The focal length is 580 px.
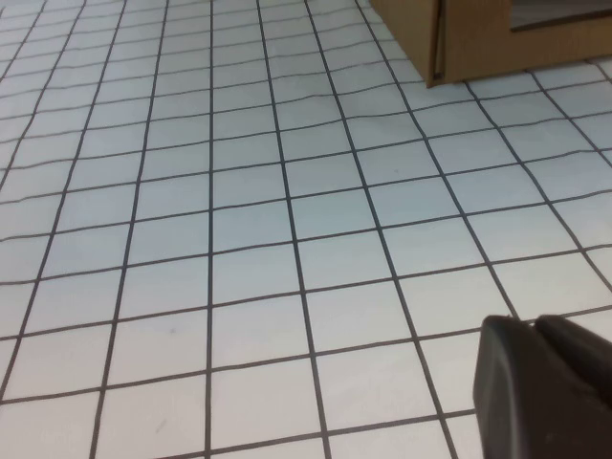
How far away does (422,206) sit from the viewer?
0.335 metres

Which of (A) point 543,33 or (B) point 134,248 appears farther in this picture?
(A) point 543,33

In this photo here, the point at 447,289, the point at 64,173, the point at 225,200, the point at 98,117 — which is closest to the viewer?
the point at 447,289

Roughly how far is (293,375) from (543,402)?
0.597ft

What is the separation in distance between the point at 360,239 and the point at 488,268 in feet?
0.223

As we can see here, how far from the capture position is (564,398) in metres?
0.085

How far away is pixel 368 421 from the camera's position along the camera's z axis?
9.34 inches

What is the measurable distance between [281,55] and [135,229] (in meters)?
0.231

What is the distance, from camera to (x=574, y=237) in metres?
0.303

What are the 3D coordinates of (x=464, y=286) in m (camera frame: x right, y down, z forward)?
(0.076, 0.025, 0.286)

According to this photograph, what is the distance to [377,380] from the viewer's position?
25.1 centimetres

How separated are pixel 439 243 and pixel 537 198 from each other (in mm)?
67

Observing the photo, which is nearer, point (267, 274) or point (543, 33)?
point (267, 274)

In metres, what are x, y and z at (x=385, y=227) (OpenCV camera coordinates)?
(0.043, -0.005, 0.324)

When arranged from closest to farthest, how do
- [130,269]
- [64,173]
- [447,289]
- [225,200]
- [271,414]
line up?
[271,414], [447,289], [130,269], [225,200], [64,173]

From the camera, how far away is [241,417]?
24.5cm

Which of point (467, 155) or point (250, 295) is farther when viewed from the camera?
point (467, 155)

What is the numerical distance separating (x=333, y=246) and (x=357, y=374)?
3.30 inches

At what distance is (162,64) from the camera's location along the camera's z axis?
514 millimetres

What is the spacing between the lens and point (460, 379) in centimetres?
24.7

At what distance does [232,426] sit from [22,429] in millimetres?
92

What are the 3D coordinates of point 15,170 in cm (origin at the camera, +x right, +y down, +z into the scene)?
(-20.3, -4.5, 40.9)

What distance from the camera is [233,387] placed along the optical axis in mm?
256
